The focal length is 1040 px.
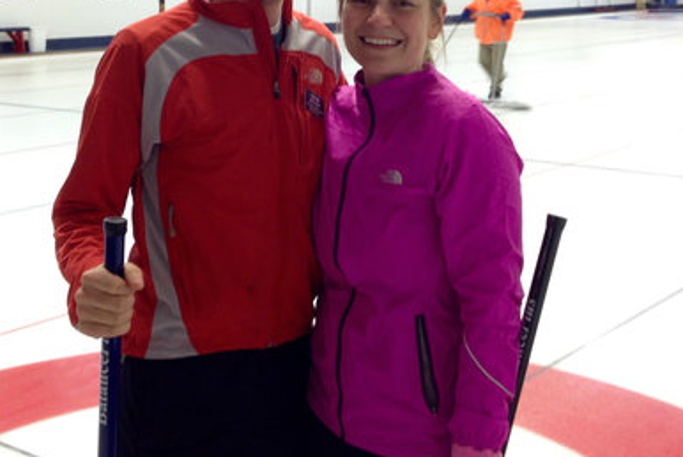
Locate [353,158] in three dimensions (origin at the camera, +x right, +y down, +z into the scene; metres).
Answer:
(0.02, -0.12, 1.82)

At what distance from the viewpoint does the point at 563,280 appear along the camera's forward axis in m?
5.49

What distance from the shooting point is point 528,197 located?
744 centimetres

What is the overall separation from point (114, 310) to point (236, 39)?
0.55m

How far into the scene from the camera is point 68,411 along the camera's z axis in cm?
380

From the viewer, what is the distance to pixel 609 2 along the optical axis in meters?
40.7

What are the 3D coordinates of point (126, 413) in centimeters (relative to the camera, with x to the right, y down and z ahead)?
(-40, 34, 195)

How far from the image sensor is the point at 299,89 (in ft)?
6.36

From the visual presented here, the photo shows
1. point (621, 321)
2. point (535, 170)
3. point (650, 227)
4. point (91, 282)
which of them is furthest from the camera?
point (535, 170)

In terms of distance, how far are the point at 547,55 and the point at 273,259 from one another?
63.0ft

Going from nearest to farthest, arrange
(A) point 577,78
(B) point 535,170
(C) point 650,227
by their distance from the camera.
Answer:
1. (C) point 650,227
2. (B) point 535,170
3. (A) point 577,78

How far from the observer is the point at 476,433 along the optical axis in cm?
169

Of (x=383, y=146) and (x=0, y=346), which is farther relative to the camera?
(x=0, y=346)

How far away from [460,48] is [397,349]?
20.6 metres

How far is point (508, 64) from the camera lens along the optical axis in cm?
1825

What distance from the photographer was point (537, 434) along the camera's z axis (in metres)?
3.62

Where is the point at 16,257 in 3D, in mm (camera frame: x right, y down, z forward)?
(-1832, 163, 5903)

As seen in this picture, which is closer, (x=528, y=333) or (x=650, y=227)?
(x=528, y=333)

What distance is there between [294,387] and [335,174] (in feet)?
1.38

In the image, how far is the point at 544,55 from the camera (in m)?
20.3

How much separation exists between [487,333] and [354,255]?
0.89 ft

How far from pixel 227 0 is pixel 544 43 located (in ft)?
74.5

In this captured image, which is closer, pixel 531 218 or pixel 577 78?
pixel 531 218
